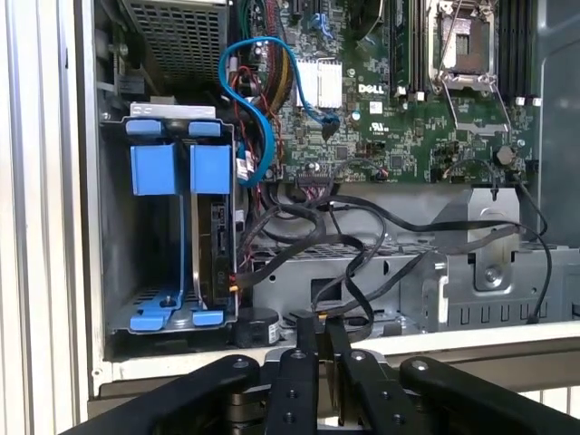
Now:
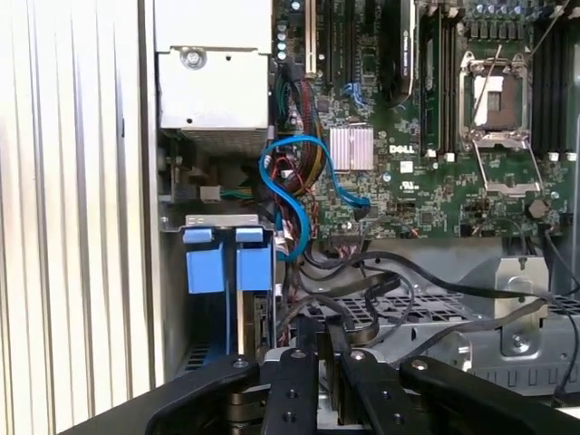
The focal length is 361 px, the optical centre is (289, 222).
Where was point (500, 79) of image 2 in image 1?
[468, 22]
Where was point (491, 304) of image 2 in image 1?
[464, 236]
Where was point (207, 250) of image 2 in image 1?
[156, 145]
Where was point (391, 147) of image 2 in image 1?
[361, 86]
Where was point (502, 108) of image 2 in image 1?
[470, 52]
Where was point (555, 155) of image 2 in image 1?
[522, 99]
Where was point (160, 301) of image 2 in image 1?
[99, 199]
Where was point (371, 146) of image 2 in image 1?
[339, 83]
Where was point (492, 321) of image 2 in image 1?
[466, 244]
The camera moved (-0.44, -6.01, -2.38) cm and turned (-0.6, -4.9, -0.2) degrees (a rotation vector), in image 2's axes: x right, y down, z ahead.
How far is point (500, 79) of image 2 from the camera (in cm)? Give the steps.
Same point in image 1: (468, 22)
Lens distortion: small
With the camera's turn undone = (468, 22) rotated by (0.6, 4.9, 0.2) degrees = (510, 8)
Shift in y = 8 - 79 = -71 px
Pixels from centre = 8 - 222 = -214 px
Depth = (focal length · move down - pixels from centre · move ahead) / shift = (361 · (-6.01) - (-214) · (-2.38)) / (-71) = (-2169.61 - 509.32) / (-71) = -2678.93 / (-71) = 37.7 cm
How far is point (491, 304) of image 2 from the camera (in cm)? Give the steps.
Same point in image 1: (464, 236)
Lens distortion: small
With the camera's turn undone = (464, 236) rotated by (0.6, 4.9, 0.2) degrees = (504, 233)
Shift in y = 233 - 304 = -71 px
Pixels from centre = 233 - 222 = 11 px
Depth = (focal length · move down - pixels from centre · move ahead) / shift = (361 · (-6.01) - 11 · (-2.38)) / (-71) = (-2169.61 - (-26.18)) / (-71) = -2143.43 / (-71) = 30.2 cm
